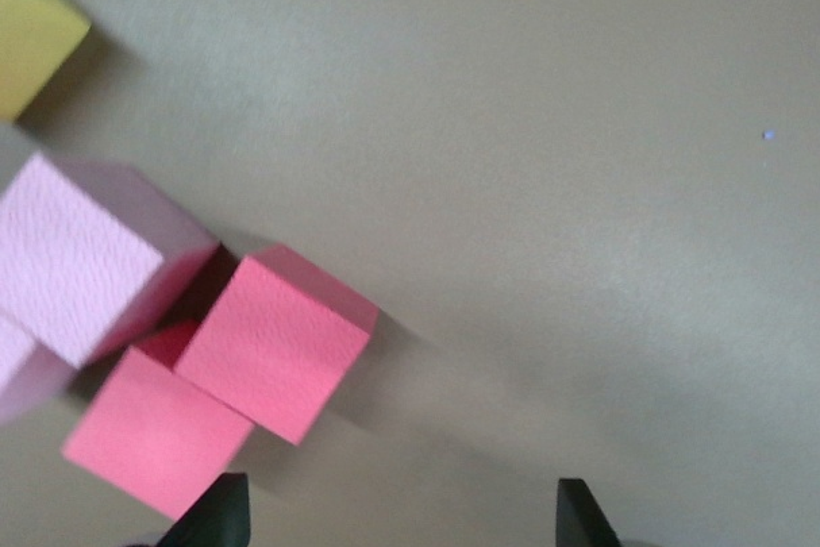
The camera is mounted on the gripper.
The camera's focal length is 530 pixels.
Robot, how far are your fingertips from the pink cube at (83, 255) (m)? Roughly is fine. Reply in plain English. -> Straight-line range from the fingertips to the pink cube at (83, 255): 0.16 m.
